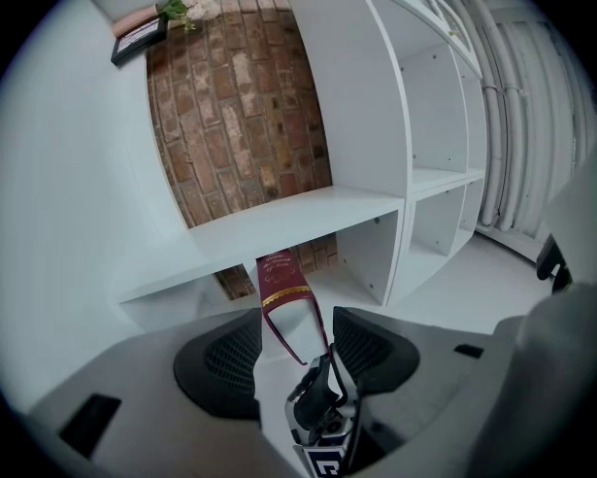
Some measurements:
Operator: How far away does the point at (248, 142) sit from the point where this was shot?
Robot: roughly 0.357 meters
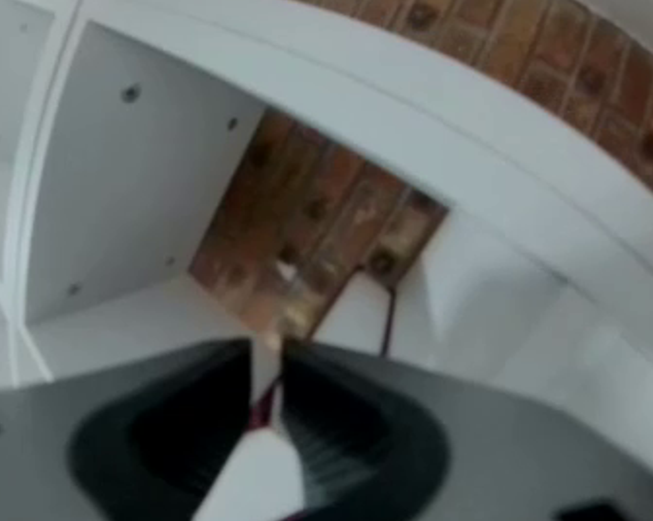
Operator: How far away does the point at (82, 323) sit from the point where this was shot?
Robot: roughly 0.237 meters
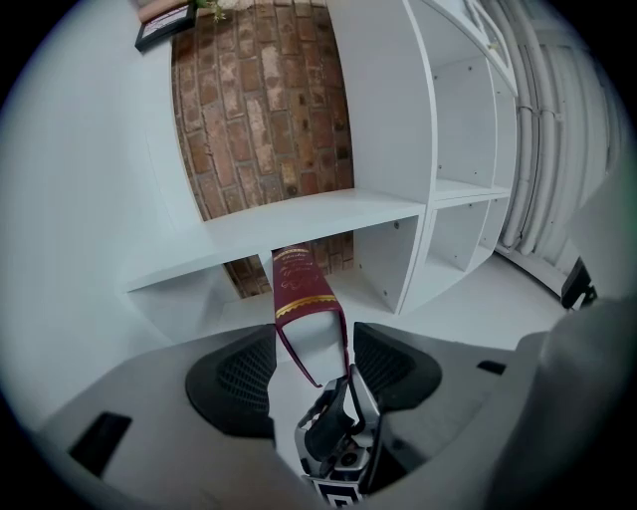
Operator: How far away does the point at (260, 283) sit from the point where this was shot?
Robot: roughly 0.554 meters
